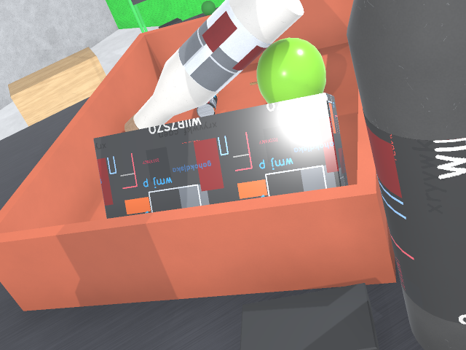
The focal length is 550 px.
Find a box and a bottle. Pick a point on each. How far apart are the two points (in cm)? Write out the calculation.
Box: at (223, 157), depth ≈ 39.6 cm
Bottle: at (215, 56), depth ≈ 52.1 cm
Difference across the image ≈ 10.1 cm
Depth difference = 52.1 - 39.6 = 12.5 cm
Straight-line distance = sqrt(difference across the image^2 + depth difference^2) = sqrt(10.1^2 + 12.5^2) = 16.1 cm
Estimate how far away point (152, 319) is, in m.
0.40
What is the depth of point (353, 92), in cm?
56.4
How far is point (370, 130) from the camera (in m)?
0.24
